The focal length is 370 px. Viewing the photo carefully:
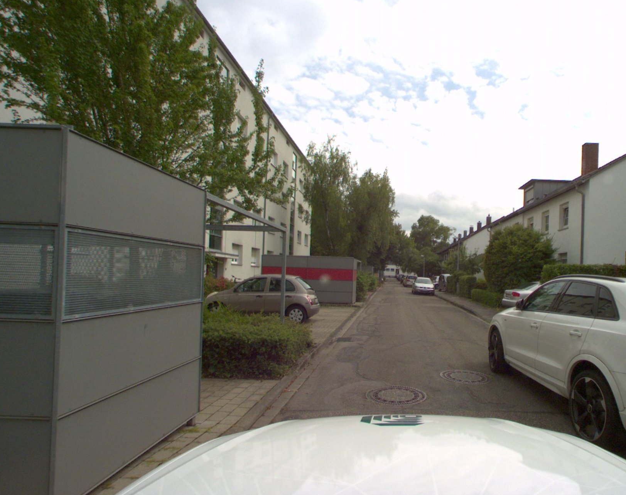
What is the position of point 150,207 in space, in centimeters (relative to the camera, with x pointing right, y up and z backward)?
(-119, 29, -322)

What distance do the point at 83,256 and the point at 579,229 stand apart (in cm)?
1979

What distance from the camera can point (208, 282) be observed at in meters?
4.11

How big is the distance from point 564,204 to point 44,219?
2187 centimetres

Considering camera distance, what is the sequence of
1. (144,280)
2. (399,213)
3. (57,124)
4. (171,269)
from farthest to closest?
(399,213) → (171,269) → (144,280) → (57,124)

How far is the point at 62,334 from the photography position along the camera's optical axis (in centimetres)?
249

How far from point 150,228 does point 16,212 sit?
2.56ft

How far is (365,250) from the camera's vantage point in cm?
3285

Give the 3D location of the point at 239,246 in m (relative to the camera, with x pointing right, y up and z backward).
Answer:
(-4.61, -0.02, -26.93)

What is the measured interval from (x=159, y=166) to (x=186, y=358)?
168 centimetres

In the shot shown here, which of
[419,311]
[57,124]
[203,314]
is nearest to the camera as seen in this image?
[57,124]

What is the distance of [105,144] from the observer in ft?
8.91

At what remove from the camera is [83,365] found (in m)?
2.56

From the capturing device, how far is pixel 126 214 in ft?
9.67

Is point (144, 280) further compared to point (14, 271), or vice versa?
point (144, 280)

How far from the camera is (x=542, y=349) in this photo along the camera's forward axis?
3873mm

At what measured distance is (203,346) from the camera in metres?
3.99

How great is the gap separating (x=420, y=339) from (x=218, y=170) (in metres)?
5.48

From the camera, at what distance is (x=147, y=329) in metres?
3.18

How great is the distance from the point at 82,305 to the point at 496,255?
1819 cm

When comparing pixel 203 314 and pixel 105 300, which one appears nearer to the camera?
pixel 105 300

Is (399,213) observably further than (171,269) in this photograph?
Yes

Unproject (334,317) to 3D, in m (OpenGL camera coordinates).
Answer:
(0.88, -2.44, -13.26)
